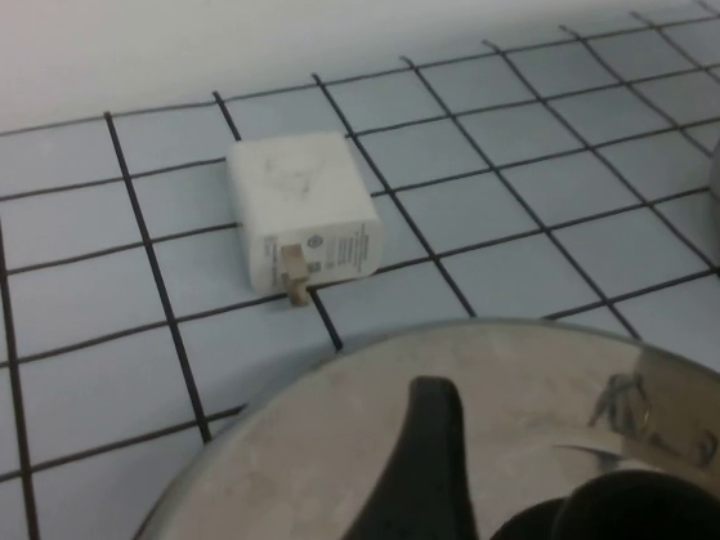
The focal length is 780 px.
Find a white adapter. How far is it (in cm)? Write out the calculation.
Location: (302, 214)
Opposite edges: (242, 230), (372, 201)
Size in the image = √((372 − 242)² + (230 − 201)²) = 133 px
Physical size ≈ 4.6 cm
Depth = focal length × physical size / size in the image = 780 × 4.6 / 133 = 27.0 cm
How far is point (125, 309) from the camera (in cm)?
25.9
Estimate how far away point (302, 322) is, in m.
0.26
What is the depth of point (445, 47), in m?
0.42
